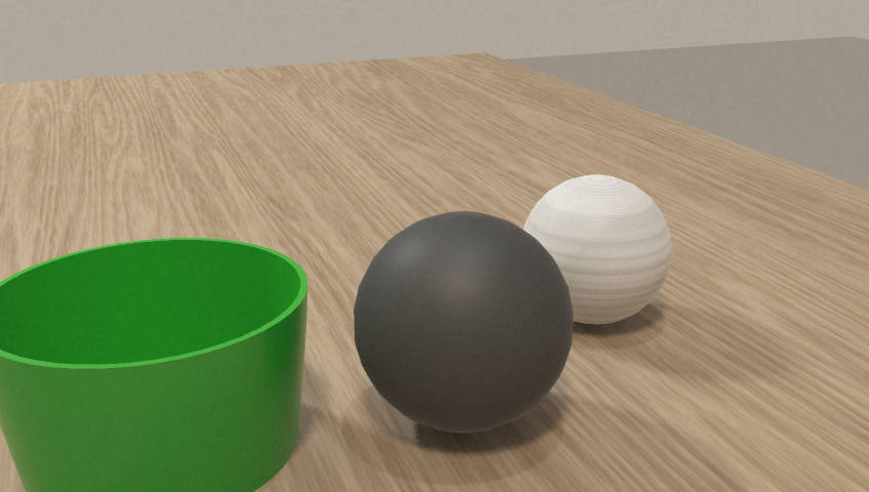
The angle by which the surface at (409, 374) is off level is 89 degrees.
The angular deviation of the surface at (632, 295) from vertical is 17 degrees.
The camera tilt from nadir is 70 degrees.
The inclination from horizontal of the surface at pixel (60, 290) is 84 degrees.
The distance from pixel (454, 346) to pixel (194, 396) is 2.7 inches.
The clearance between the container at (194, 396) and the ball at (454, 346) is 0.5 inches.
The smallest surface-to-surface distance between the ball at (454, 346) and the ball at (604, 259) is 1.2 inches.
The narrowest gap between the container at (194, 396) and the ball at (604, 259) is 3.8 inches.
